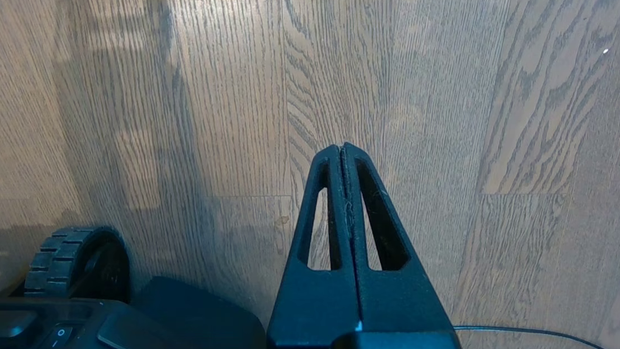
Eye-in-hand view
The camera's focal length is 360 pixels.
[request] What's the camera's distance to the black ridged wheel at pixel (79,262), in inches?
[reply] 17.1in
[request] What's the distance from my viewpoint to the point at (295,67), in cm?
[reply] 42.4cm
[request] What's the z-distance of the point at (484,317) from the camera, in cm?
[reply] 56.2cm
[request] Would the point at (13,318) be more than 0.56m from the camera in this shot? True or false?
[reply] false
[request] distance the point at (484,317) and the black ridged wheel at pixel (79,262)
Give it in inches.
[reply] 22.8in
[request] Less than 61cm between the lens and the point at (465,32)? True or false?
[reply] true
